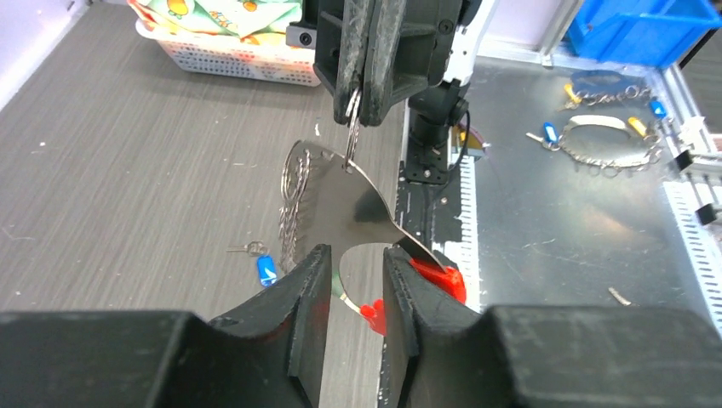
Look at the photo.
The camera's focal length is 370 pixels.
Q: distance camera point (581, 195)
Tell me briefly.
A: Along the camera's viewing axis, point (581, 195) is 24.2 inches out.
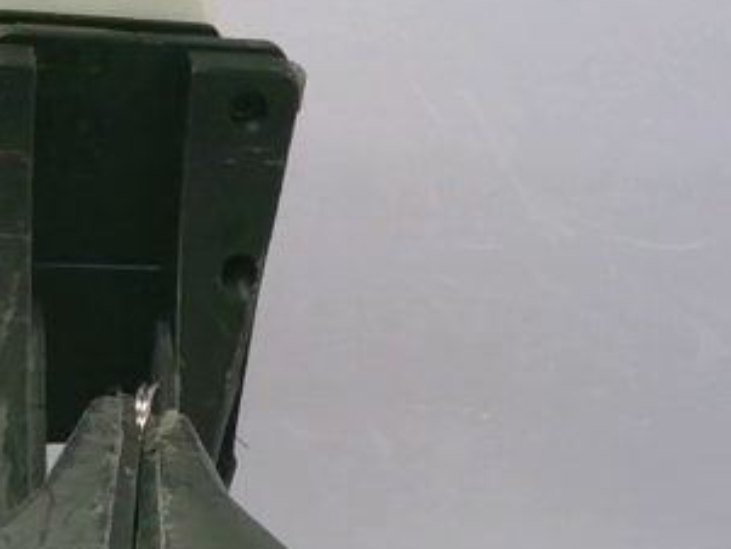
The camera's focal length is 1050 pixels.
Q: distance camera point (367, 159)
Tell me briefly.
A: Along the camera's viewing axis, point (367, 159) is 27.6 inches out.
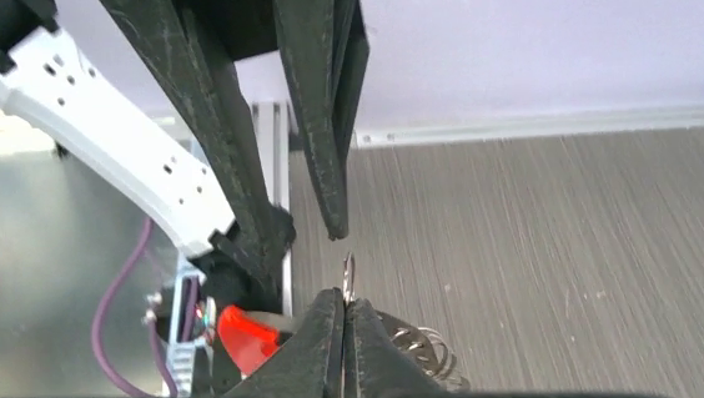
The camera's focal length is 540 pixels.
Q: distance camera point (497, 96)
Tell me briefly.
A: Along the camera's viewing axis, point (497, 96) is 30.9 inches out.
